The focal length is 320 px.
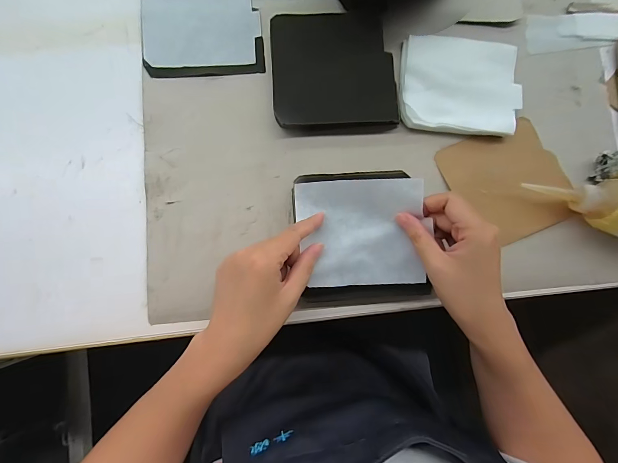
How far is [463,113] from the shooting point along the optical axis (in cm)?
35.5

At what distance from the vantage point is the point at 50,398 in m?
0.80

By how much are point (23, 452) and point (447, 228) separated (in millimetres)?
1045

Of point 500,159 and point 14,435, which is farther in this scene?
point 14,435

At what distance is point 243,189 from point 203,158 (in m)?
0.06

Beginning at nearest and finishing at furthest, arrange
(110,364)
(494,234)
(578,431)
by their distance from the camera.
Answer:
(494,234) → (578,431) → (110,364)

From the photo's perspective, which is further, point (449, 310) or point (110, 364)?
point (110, 364)

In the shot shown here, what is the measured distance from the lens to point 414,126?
1.169 feet

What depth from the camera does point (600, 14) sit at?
1.236 ft

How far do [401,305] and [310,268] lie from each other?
117 mm

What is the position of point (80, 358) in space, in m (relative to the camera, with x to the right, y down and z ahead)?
(-0.617, 0.343, 0.854)

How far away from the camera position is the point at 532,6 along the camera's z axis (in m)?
0.38

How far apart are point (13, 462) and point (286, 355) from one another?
774 millimetres

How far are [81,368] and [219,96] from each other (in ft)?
2.90

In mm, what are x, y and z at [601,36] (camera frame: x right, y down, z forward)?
(347, -232, 375)

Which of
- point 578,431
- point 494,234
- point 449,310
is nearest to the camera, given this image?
point 494,234

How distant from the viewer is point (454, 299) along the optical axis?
0.27 m

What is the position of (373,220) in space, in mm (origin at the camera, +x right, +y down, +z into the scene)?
(63, -11, 312)

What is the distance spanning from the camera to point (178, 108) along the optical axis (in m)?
0.35

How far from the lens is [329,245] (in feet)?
1.02

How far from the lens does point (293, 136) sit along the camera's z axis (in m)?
0.36

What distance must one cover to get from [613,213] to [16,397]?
3.799ft

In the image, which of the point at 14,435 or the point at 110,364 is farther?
the point at 110,364
